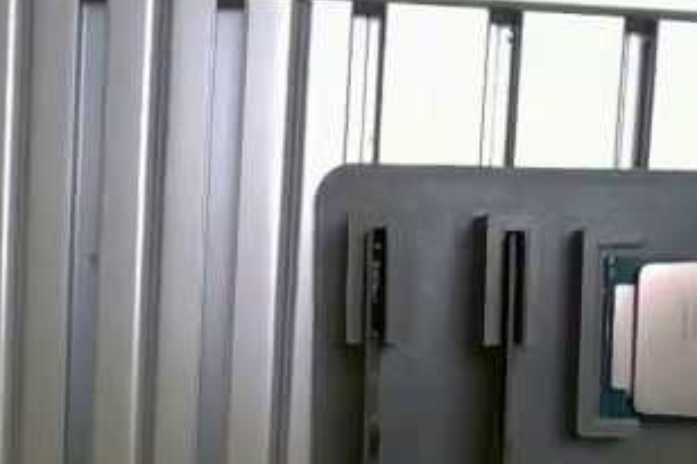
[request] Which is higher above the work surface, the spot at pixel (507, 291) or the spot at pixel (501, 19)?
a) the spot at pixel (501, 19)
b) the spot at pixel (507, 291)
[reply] b)
